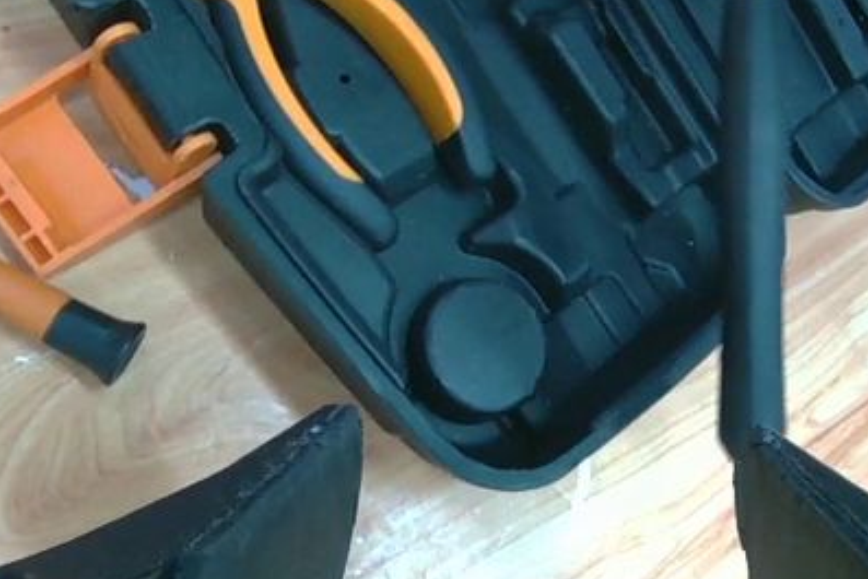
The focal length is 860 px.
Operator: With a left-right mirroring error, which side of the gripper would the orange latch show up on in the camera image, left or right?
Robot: right
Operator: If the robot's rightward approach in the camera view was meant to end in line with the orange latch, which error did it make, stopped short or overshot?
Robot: overshot
